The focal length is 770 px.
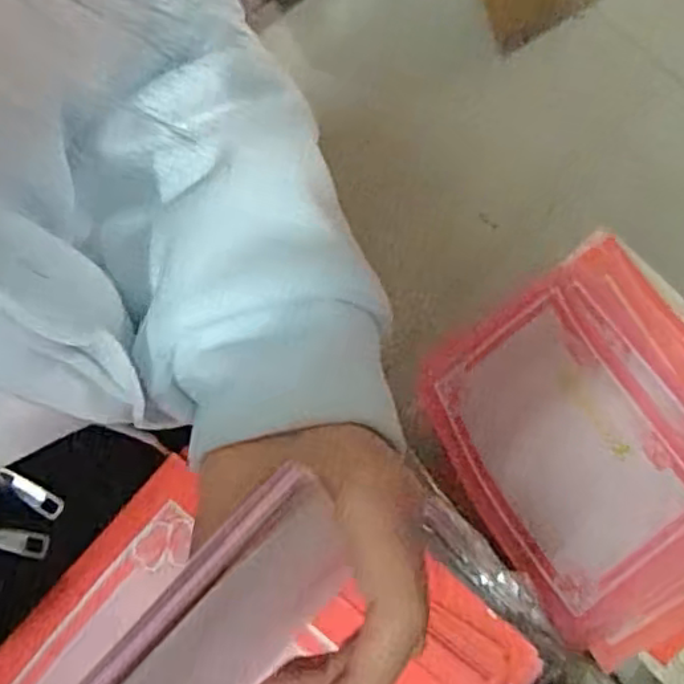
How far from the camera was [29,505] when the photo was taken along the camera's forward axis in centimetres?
39.1

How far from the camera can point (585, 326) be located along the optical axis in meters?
0.628

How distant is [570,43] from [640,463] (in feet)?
1.894

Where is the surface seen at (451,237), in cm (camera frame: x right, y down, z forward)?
(13.1, -12.1, 91.9)

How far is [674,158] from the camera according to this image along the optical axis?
0.930m

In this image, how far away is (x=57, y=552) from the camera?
0.389 m

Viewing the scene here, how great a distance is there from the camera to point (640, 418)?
0.619 m

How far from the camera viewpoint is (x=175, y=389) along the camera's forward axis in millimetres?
302

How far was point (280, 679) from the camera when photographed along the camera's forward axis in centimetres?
23.3

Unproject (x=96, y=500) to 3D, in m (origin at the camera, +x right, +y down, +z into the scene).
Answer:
(-0.126, 0.083, 0.399)

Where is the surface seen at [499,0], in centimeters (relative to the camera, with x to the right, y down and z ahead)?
(18.9, -40.5, 93.6)

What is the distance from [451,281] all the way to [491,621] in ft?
1.901

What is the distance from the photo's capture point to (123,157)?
0.977ft

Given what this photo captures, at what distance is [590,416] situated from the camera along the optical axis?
0.617m

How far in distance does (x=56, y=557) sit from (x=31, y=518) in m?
0.023
